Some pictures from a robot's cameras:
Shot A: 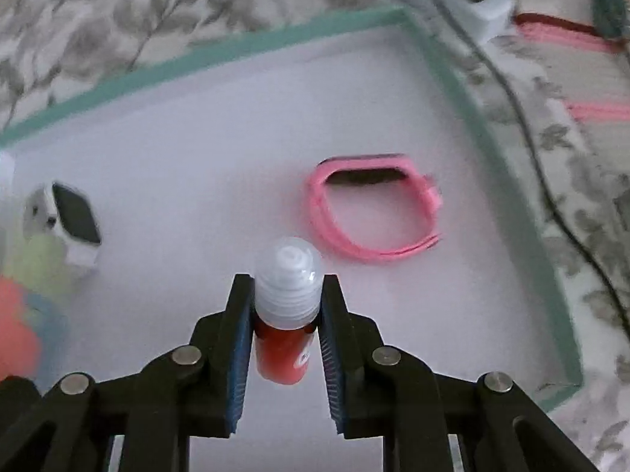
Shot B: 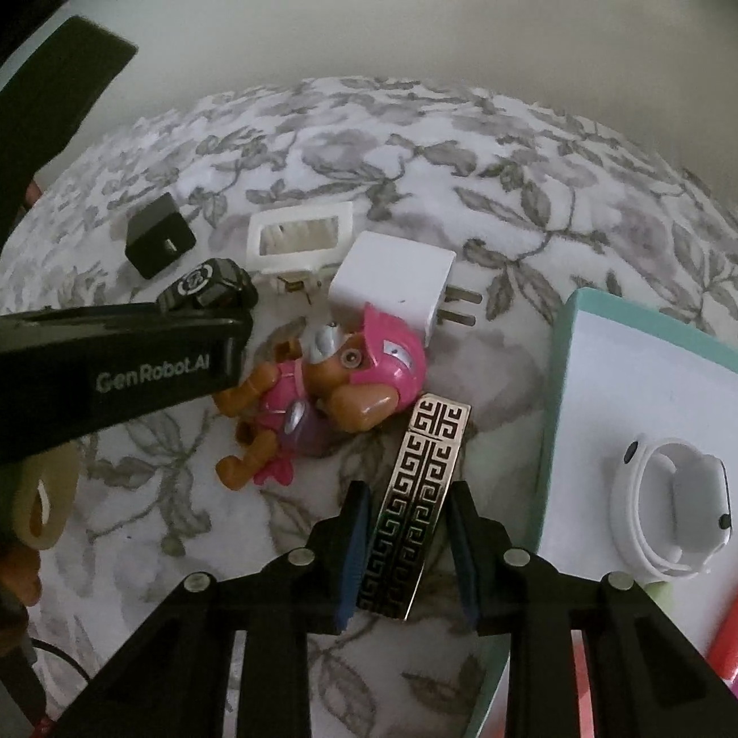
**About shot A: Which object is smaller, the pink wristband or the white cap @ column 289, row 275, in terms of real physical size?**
The white cap.

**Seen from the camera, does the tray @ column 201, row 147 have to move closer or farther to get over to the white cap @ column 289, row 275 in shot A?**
Closer.

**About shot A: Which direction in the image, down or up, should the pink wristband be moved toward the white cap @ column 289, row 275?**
Down.

